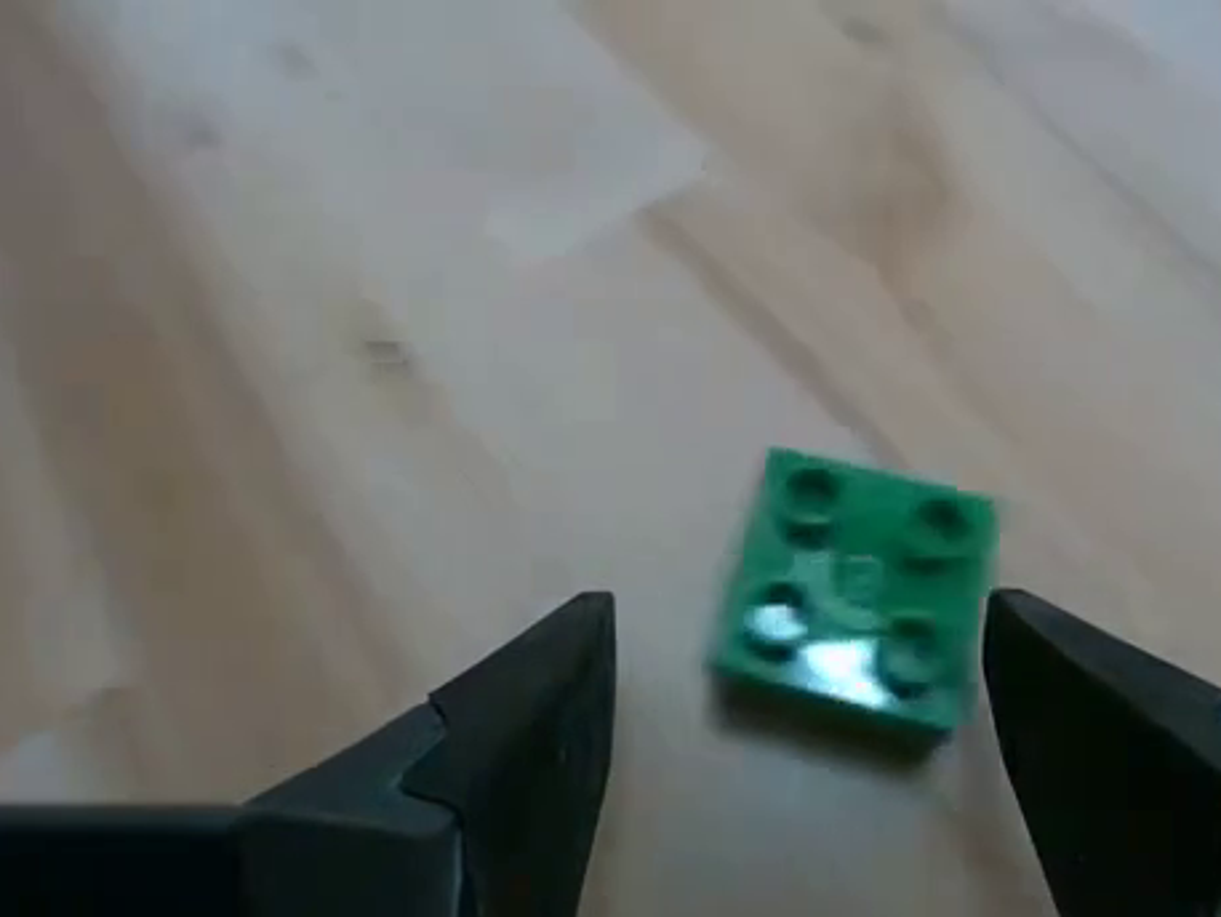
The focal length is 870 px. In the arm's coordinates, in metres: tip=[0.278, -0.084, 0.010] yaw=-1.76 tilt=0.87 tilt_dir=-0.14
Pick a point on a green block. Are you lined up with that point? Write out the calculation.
Green block: pixel (857, 593)
Going straight down, the gripper lands at: (801, 630)
Error right in the picture: about 0.007 m
Error up in the picture: about 0.004 m
Picture right, in the arm's axes = (cos(yaw), sin(yaw)) = (cos(-1.76), sin(-1.76)) = (-0.188, -0.982)
Picture up, in the arm's axes = (-sin(yaw), cos(yaw)) = (0.982, -0.188)
Move = error right * picture right + error up * picture up = 0.007 * (-0.188, -0.982) + 0.004 * (0.982, -0.188) = (0.003, -0.008) m
Goal = tip + move = (0.278, -0.084) + (0.003, -0.008) = (0.281, -0.092) m
Distance to move = sqrt(0.003^2 + (-0.008)^2) = 0.009 m
Lined up (within 0.02 m)? 0.009 < 0.02, so yes
